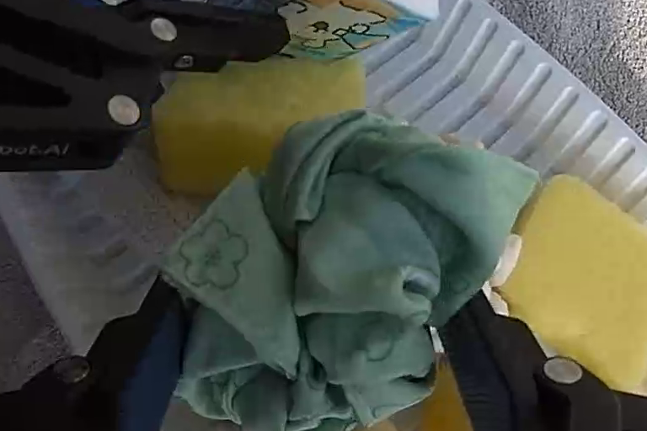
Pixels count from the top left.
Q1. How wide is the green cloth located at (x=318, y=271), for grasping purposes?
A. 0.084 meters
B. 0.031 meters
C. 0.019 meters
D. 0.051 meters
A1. D

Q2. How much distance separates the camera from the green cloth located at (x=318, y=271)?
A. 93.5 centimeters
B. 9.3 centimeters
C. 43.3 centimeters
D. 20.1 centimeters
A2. B

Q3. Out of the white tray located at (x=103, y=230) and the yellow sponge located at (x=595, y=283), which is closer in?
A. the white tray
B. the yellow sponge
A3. B

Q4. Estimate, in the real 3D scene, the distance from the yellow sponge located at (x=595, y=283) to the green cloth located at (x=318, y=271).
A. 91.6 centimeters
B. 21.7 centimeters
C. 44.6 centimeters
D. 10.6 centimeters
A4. D

